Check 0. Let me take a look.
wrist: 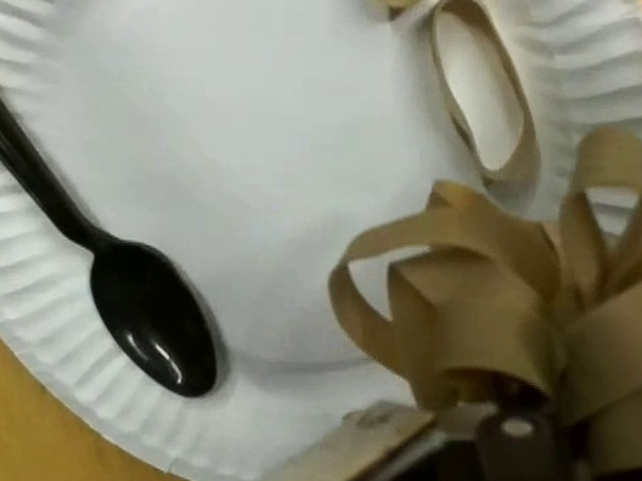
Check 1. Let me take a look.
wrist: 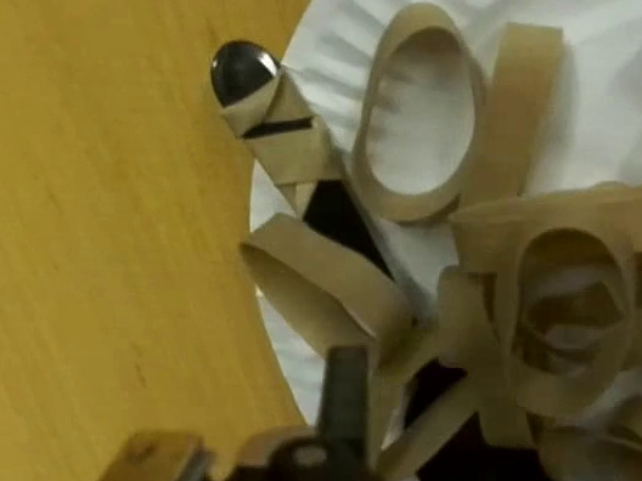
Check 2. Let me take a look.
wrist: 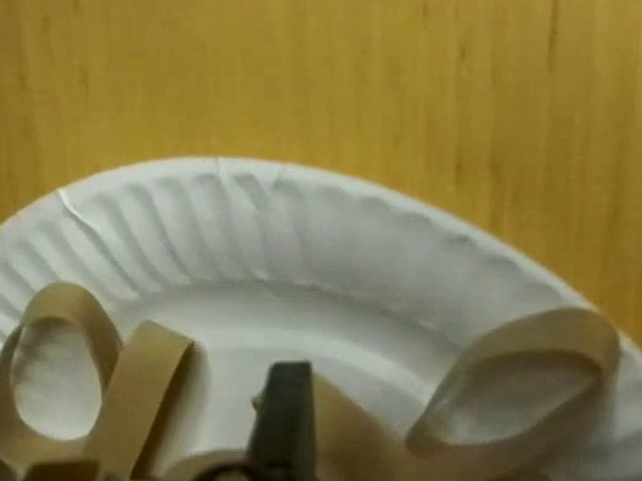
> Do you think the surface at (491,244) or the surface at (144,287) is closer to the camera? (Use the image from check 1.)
The surface at (491,244) is in front.
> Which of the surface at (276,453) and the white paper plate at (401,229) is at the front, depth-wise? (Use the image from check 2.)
The surface at (276,453) is closer to the camera.
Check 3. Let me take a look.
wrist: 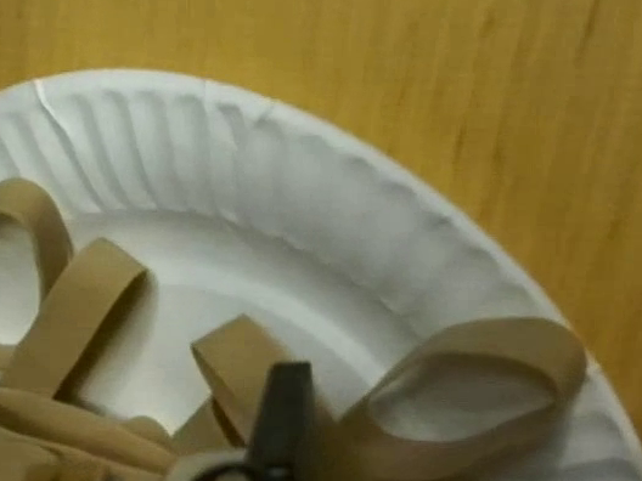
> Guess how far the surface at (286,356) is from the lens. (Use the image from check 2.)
19.8 centimeters from the camera.
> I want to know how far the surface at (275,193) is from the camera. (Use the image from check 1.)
I'd estimate 23.2 centimeters.
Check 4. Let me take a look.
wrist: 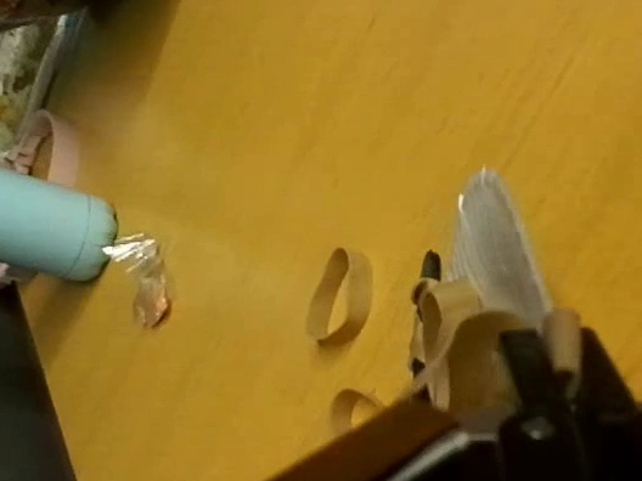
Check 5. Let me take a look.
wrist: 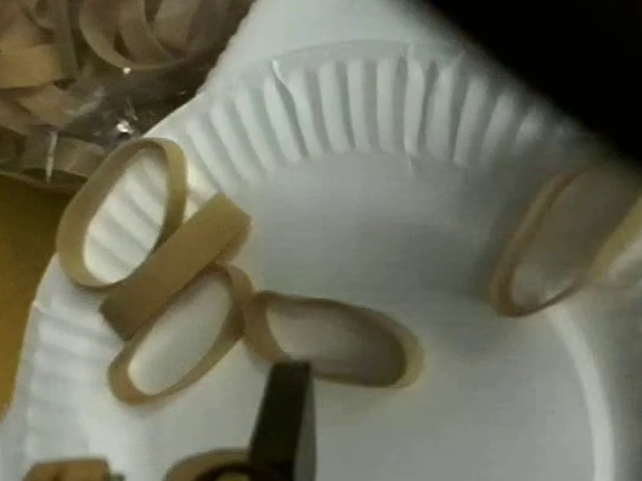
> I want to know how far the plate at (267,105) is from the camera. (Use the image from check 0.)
27.2 centimeters or so.
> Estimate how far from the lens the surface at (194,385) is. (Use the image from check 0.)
Somewhere near 29.8 centimeters.
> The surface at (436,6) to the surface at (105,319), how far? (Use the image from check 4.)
It comes to 37.7 centimeters.
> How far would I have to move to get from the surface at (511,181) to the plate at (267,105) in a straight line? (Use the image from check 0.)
That's roughly 7.6 centimeters.
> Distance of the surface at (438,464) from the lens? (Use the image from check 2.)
It's 18.1 centimeters away.
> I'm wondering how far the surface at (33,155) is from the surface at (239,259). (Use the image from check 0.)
6.9 centimeters or so.
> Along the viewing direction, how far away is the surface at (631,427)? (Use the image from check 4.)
I'd say 12.5 centimeters.
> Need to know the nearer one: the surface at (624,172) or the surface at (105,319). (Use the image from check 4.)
Going with the surface at (624,172).
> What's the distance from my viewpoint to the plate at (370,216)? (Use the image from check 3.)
Looks like 16.5 centimeters.
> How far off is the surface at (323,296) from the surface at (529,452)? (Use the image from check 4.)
Around 34.2 centimeters, point to point.
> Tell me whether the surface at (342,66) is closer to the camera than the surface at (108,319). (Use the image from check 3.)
yes
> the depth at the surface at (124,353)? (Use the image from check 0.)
Close to 30.3 centimeters.
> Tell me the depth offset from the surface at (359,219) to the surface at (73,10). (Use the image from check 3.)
That's about 3.6 centimeters.
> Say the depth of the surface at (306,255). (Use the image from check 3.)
Close to 17.7 centimeters.
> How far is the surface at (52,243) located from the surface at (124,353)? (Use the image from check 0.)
approx 4.3 centimeters
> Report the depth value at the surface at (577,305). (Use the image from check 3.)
Looks like 16.2 centimeters.
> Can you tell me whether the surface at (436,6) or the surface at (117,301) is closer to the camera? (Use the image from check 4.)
Going with the surface at (436,6).
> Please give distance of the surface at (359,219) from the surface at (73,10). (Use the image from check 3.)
approx 8.4 centimeters
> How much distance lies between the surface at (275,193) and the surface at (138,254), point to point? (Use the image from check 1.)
~6.2 centimeters
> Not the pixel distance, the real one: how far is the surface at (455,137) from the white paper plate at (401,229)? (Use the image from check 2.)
Estimated: 2.3 centimeters.
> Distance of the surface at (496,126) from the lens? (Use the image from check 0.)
Close to 26.0 centimeters.
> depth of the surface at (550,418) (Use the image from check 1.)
About 22.4 centimeters from the camera.
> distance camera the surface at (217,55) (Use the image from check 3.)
Looks like 18.8 centimeters.
